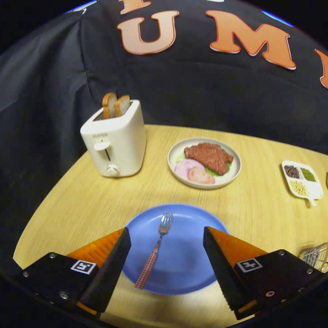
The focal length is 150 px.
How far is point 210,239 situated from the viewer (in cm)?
11.5

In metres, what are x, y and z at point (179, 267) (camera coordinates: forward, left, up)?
(0.202, -0.028, -0.209)

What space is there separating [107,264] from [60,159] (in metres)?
0.884

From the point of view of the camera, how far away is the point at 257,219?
0.861ft

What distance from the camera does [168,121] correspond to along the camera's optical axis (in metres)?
0.732

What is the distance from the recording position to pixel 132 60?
20.78 inches

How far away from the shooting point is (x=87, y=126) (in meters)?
0.300

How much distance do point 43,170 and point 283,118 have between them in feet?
4.081

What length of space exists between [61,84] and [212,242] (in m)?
0.914

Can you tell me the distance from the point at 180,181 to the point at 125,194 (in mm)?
143

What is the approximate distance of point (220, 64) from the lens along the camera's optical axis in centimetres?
41.8

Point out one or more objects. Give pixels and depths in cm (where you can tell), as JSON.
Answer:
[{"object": "fork", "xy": [155, 250], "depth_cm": 22.2}, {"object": "divided dish", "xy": [302, 179]}, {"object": "blue plate", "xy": [181, 259], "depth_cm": 21.4}, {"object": "wire cutlery holder", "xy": [322, 254]}]

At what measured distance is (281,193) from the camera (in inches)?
11.92

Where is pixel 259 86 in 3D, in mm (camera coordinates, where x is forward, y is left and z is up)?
(420, -372, 356)

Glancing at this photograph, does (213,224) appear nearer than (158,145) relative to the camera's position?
Yes

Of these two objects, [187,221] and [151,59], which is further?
[151,59]

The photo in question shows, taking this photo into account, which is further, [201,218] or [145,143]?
[145,143]

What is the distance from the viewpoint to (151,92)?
0.642m
